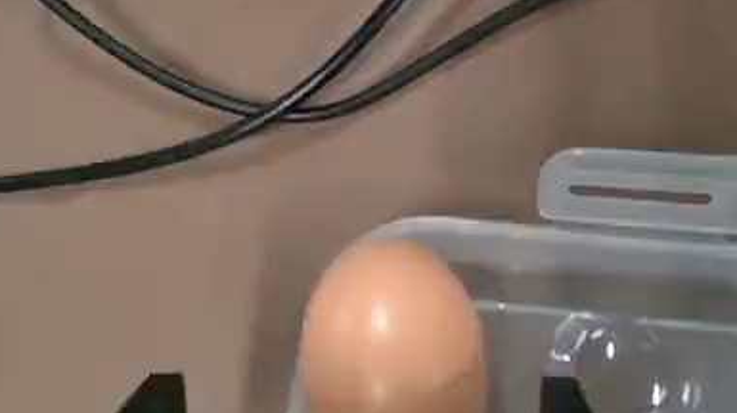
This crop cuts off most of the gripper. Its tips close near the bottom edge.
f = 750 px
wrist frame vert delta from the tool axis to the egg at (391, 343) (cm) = up 0.9
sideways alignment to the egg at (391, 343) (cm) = right 0.5
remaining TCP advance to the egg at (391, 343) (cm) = 0.8
